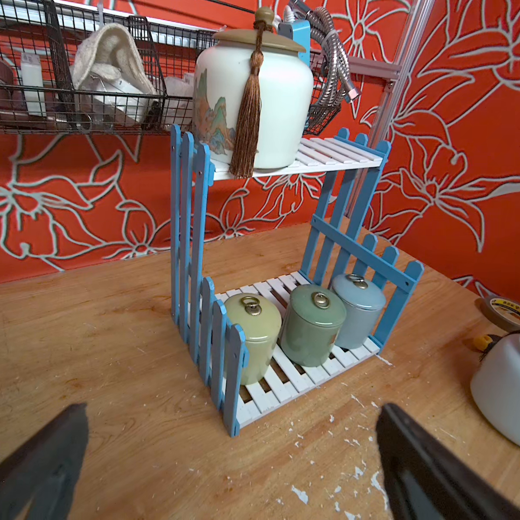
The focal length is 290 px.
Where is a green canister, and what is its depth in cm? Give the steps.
Pixel: (315, 318)
Edges: (304, 366), (322, 287)
Apparent size = sqrt((322 - 304)^2 + (366 - 287)^2) = 81 px
Physical size ≈ 10.9 cm
Depth = focal length * physical size / apparent size = 290 * 10.9 / 81 = 39.0 cm
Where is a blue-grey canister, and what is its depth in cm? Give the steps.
Pixel: (361, 295)
Edges: (357, 275), (362, 346)
Apparent size = sqrt((362 - 357)^2 + (346 - 275)^2) = 71 px
Physical size ≈ 10.5 cm
Depth = focal length * physical size / apparent size = 290 * 10.5 / 71 = 42.9 cm
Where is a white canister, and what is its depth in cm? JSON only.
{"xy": [222, 67], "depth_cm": 26.6}
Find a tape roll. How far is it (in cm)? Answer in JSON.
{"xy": [497, 307], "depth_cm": 63.8}
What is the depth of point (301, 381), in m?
0.41
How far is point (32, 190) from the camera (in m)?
0.50
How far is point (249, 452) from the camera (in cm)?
34.3
